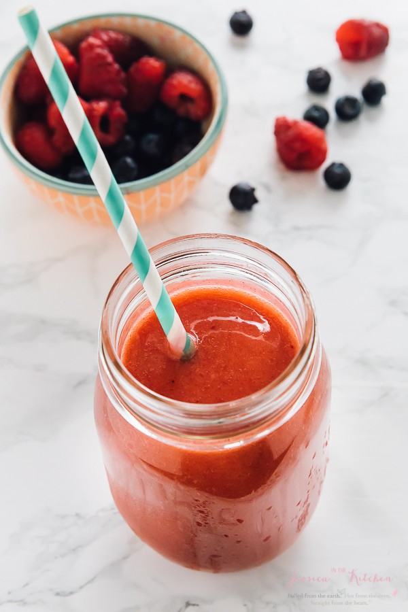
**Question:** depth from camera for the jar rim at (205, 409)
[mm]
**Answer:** That's 365 mm.

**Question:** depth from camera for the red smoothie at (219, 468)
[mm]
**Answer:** That's 387 mm.

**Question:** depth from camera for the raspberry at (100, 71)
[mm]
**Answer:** That's 550 mm.

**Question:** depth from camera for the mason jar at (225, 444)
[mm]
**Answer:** That's 382 mm.

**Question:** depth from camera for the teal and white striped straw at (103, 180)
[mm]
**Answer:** That's 357 mm.

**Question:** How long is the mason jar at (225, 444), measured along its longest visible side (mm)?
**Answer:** I'd guess 117 mm.

